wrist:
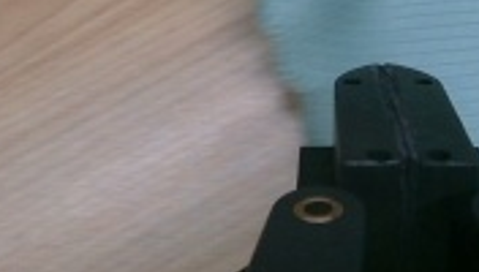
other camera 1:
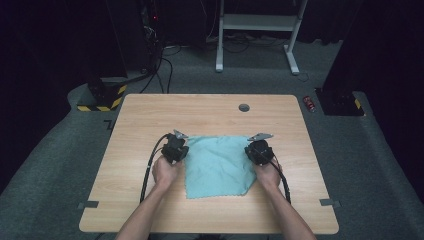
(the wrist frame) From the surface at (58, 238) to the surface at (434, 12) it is 0.10 m.
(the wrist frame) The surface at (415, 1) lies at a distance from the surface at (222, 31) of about 0.05 m.
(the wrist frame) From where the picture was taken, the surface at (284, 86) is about 0.13 m away.
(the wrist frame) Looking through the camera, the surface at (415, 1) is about 0.13 m away.
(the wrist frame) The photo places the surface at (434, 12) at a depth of 0.13 m.
